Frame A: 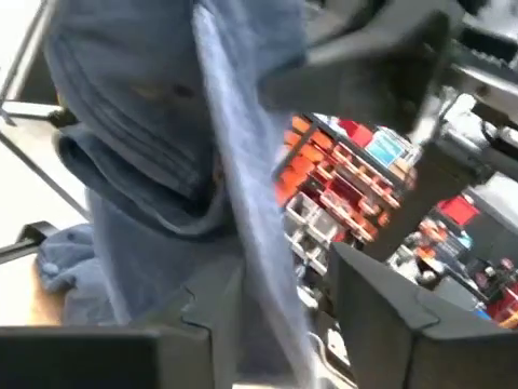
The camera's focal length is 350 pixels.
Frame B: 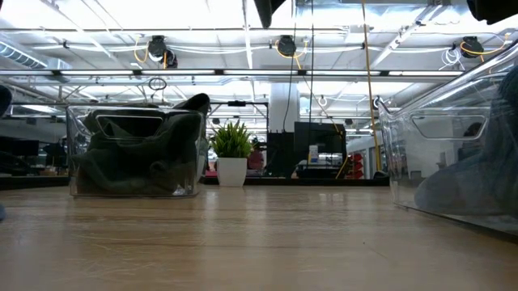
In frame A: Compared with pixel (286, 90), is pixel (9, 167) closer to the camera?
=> no
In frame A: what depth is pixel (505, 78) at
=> 0.140 metres
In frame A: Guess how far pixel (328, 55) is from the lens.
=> 0.141 metres
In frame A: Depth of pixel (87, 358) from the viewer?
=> 0.034 metres
